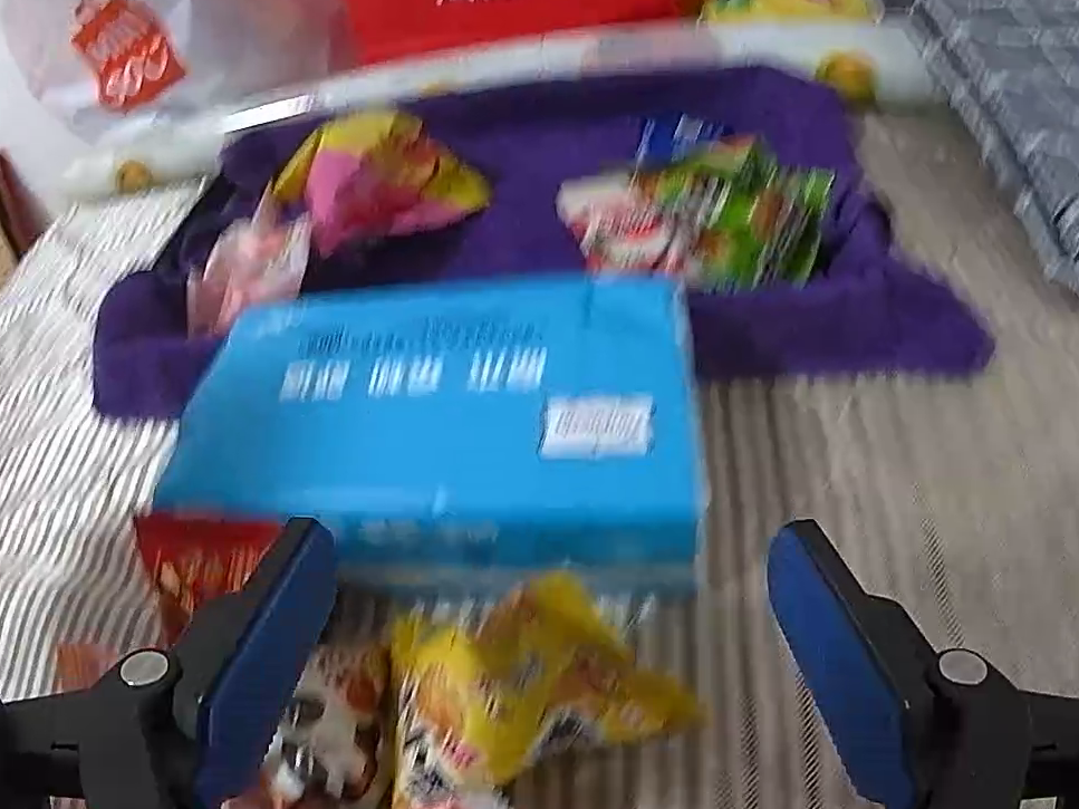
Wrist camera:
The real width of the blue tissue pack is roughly 9.5 cm.
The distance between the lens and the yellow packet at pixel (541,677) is 13.1 cm.
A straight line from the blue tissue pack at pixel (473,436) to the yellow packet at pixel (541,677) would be 6.4 cm long.
